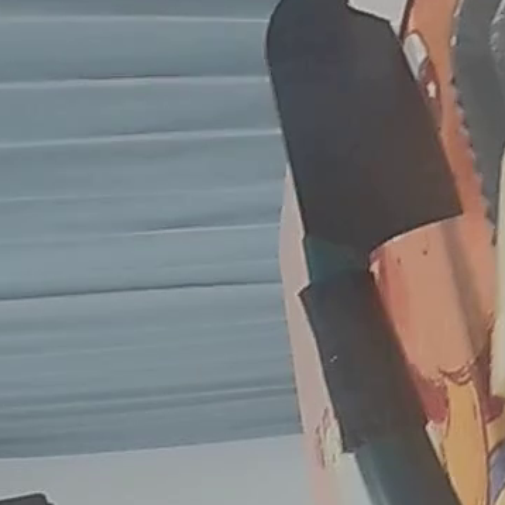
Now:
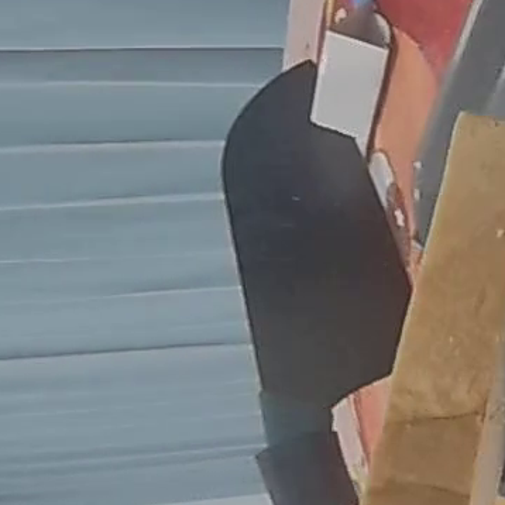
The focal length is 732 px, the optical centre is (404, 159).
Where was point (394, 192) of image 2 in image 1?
[427, 66]
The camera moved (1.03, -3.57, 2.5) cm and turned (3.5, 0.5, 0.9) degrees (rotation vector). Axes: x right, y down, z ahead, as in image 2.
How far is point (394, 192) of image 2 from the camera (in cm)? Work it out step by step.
Match in image 1: (427, 66)
Lens distortion: small
With the camera's turn undone = (427, 66) rotated by (-3.5, -0.5, -0.9) degrees = (419, 111)
Shift in y = 111 - 192 = -81 px
Pixels from centre = 111 - 159 = -48 px
Depth = (focal length * move down - pixels from centre * move ahead) / shift = (732 * (-3.57) - (-48) * 2.5) / (-81) = (-2613.24 - (-120)) / (-81) = -2493.24 / (-81) = 30.8 cm
